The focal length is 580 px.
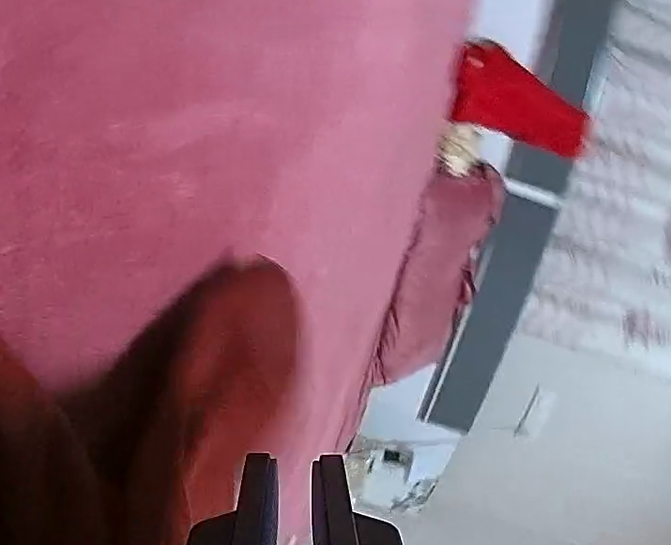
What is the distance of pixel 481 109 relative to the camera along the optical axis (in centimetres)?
149.4

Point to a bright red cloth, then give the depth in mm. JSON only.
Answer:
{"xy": [520, 108], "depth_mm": 1497}

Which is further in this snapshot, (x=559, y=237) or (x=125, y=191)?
(x=559, y=237)

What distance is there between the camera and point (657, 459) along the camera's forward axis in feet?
6.488

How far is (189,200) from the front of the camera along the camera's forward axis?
144 millimetres

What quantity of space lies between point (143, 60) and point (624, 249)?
1.882 m

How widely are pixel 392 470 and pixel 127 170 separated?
218.8cm

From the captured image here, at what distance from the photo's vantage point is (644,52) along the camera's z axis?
144.7 cm

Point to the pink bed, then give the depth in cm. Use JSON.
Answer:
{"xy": [13, 14], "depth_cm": 6.6}

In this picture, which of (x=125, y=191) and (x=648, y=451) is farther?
(x=648, y=451)

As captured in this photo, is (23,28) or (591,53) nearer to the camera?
(23,28)

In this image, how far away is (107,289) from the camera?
0.116 metres

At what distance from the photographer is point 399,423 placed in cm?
207.7

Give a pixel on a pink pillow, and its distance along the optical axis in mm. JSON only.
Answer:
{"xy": [445, 267], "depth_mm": 1641}

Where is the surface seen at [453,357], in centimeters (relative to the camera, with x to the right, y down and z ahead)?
(40.5, 28.6, 193.7)

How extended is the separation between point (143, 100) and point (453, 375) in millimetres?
1956

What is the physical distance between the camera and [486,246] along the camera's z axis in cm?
176.1

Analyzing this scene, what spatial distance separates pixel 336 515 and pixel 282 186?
0.149 meters

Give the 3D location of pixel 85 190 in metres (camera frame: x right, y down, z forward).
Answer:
(-0.045, -0.016, 0.098)

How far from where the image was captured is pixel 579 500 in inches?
85.02
